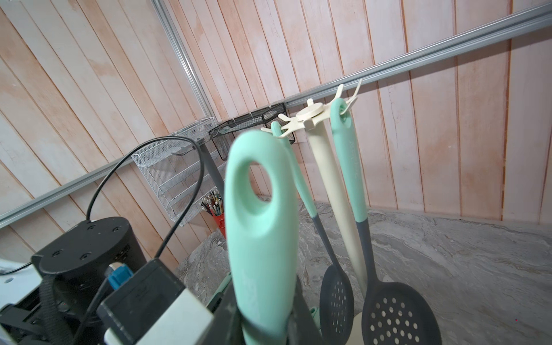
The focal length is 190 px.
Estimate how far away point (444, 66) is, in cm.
39.7
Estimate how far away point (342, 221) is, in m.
0.224
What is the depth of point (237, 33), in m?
0.674
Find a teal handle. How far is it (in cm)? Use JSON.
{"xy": [343, 132], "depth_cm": 15.5}
